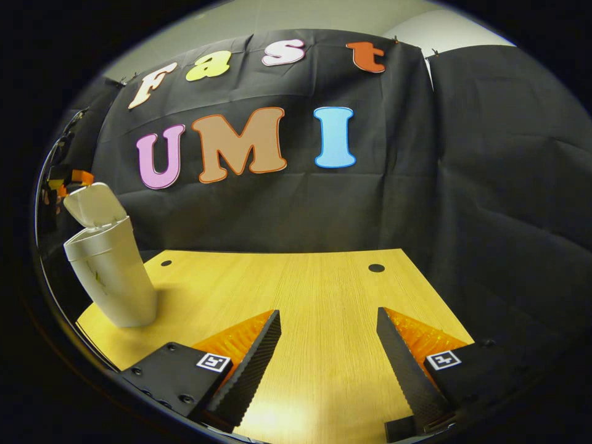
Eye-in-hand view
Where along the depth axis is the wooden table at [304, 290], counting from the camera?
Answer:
It's roughly 0.544 metres from the lens.
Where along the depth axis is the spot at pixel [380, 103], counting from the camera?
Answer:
It's roughly 0.660 metres from the lens.
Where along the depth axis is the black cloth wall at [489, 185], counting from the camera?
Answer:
It's roughly 0.470 metres from the lens.
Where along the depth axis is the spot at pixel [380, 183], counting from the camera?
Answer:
It's roughly 0.755 metres from the lens.
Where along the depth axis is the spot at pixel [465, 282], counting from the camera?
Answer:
It's roughly 0.612 metres from the lens.
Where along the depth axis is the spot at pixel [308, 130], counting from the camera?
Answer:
It's roughly 0.710 metres from the lens.
